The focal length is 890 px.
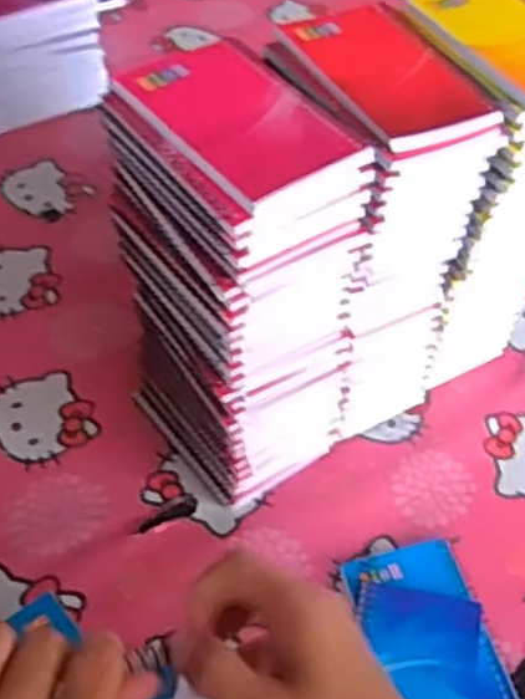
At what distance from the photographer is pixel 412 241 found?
573 mm

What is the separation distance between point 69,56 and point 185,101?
484 mm

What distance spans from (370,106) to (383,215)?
63 mm

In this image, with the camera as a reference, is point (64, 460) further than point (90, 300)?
No

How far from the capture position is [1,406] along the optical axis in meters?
0.721

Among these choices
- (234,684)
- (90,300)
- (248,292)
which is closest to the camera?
(234,684)

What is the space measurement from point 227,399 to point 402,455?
0.203 metres

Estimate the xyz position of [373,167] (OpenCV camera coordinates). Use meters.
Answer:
(0.062, -0.100, 0.488)

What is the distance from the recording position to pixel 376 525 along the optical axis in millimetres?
659

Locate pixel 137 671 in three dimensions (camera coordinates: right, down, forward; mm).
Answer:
(-51, 132, 365)

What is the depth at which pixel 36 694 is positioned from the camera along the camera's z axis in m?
0.316

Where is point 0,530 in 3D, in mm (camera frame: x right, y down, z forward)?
(-185, 129, 644)

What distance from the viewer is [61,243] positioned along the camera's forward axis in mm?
847

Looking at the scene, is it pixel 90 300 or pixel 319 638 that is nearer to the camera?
pixel 319 638

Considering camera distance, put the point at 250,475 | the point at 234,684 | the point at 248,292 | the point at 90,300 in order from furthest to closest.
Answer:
the point at 90,300 → the point at 250,475 → the point at 248,292 → the point at 234,684

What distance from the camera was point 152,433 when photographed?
27.76 inches

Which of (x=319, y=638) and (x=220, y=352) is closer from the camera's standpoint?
(x=319, y=638)

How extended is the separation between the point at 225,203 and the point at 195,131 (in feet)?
0.173

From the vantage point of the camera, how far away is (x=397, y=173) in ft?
1.637

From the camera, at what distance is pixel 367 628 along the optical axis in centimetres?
59.3

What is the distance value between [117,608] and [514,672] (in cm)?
27.5

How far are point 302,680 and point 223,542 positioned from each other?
0.286 metres

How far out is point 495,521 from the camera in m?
0.669
